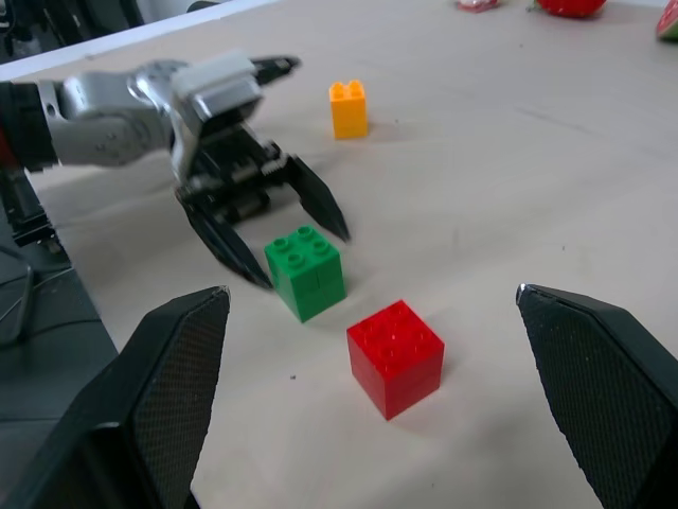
Which wording, farther from or closer to, turns 'the red cube at pixel <394, 349> is ___ the lens than the yellow cube at pixel <346, 98>' into a correct statement? Closer to.
If a fog effect that thickens with distance were added to this image, which of the yellow cube at pixel <346, 98> or the green cube at pixel <304, 264> would look more washed out? The yellow cube.
